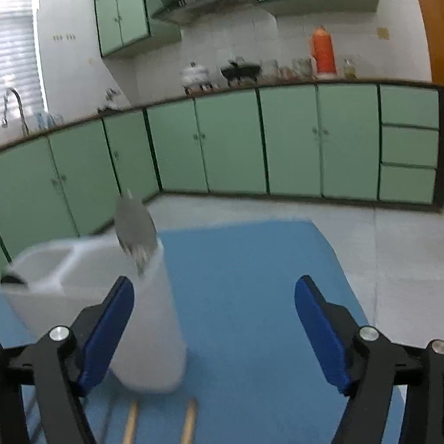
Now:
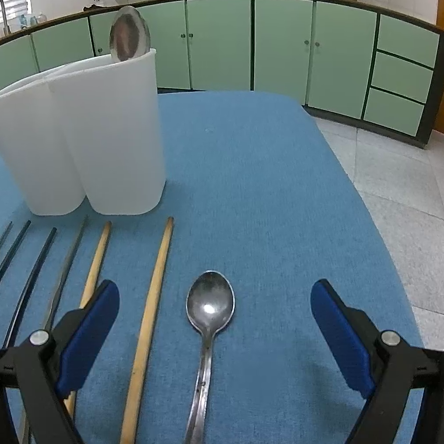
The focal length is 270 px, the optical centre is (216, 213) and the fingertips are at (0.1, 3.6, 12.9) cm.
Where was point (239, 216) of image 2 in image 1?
[256, 393]
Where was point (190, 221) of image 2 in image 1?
[212, 398]
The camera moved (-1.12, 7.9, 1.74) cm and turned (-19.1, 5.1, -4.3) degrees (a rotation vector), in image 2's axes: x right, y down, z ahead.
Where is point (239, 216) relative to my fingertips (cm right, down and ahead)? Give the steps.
In image 1: (256, 393)
Lens distortion: too large to triangulate
Depth by eye ≈ 21.1 cm
Right of the camera = (x - centre x) × depth / focal length = (239 - 216) × 21.1 / 270 = 1.8 cm
Down from the camera = (y - centre y) × depth / focal length = (216 - 213) × 21.1 / 270 = 0.2 cm
From the fingertips = (right, down, depth) - fingertips = (1.8, 0.2, 21.1) - (0.1, 3.6, 12.9) = (1.7, -3.4, 8.2) cm
If I closed now, would that point be between the fingertips? no
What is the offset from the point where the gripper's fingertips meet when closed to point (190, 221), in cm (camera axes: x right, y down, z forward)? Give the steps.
In image 1: (212, 398)
Lens distortion: too large to triangulate
Depth by eye ≈ 20.9 cm
Right of the camera = (x - centre x) × depth / focal length = (190 - 216) × 20.9 / 270 = -2.0 cm
Down from the camera = (y - centre y) × depth / focal length = (221 - 213) × 20.9 / 270 = 0.6 cm
From the fingertips = (right, down, depth) - fingertips = (-2.0, 0.6, 20.9) - (0.1, 3.6, 12.9) = (-2.1, -3.0, 8.0) cm
If I closed now, would that point be between the fingertips? no
